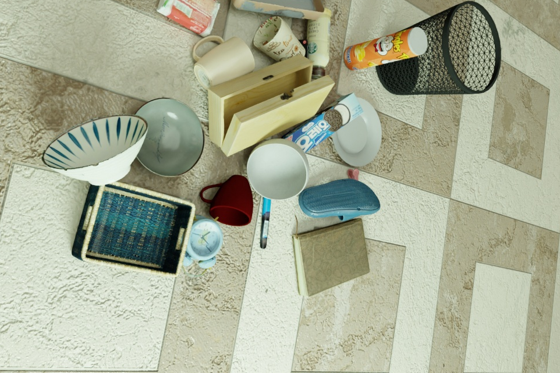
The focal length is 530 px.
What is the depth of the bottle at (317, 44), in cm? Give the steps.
Opposite edges: (324, 8), (322, 76)
Actual span ≈ 16.0 cm
Span in pixels = sqrt((324 - 322)^2 + (76 - 8)^2) = 68 px
Distance = focal length * actual span / span in pixels = 530 * 16.0 / 68 = 124.7 cm
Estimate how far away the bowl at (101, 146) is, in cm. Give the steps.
Opposite edges: (45, 149), (140, 149)
Actual span ≈ 16.0 cm
Span in pixels = 140 - 45 = 95 px
Distance = focal length * actual span / span in pixels = 530 * 16.0 / 95 = 89.3 cm
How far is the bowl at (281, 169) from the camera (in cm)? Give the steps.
Opposite edges: (246, 169), (309, 169)
Actual span ≈ 13.4 cm
Span in pixels = 309 - 246 = 63 px
Distance = focal length * actual span / span in pixels = 530 * 13.4 / 63 = 112.7 cm
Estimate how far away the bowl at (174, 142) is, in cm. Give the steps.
Opposite edges: (170, 98), (170, 177)
Actual span ≈ 14.9 cm
Span in pixels = 177 - 98 = 79 px
Distance = focal length * actual span / span in pixels = 530 * 14.9 / 79 = 100.0 cm
